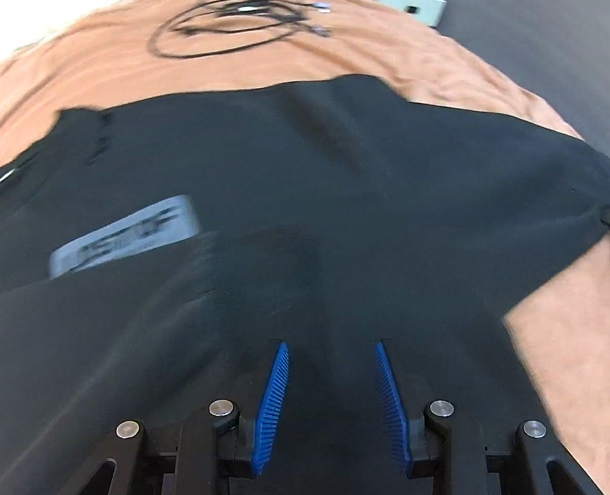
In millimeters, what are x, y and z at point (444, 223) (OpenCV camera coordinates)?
(89, -16, 189)

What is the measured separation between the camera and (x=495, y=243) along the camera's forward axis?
7.37 inches

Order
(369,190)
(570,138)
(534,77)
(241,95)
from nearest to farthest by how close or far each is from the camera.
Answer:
(369,190)
(241,95)
(570,138)
(534,77)

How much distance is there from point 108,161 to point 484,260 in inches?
10.71

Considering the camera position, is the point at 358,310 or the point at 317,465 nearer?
the point at 317,465

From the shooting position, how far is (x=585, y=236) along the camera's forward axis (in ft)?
0.69

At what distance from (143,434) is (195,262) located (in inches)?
4.02

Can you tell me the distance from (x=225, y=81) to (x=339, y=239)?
0.20m

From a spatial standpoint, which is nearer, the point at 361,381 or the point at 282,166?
the point at 361,381

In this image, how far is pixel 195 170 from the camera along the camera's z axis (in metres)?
0.20

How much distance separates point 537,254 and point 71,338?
30.4cm

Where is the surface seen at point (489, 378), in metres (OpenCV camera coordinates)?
(0.094, 0.067, 0.133)

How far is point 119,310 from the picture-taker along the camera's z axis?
141 millimetres

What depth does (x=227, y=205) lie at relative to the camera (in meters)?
0.18

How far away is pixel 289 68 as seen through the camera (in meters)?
0.29

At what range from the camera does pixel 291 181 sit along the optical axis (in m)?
0.20

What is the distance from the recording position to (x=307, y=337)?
0.14m

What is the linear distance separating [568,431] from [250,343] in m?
0.20

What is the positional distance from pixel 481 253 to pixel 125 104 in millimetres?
315

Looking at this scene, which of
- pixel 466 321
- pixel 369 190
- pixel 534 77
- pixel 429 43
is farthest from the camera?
pixel 534 77

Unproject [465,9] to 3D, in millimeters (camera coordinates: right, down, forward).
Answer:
(616, -981, 884)

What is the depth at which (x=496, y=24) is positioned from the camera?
0.82 metres

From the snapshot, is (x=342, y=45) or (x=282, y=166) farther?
(x=342, y=45)
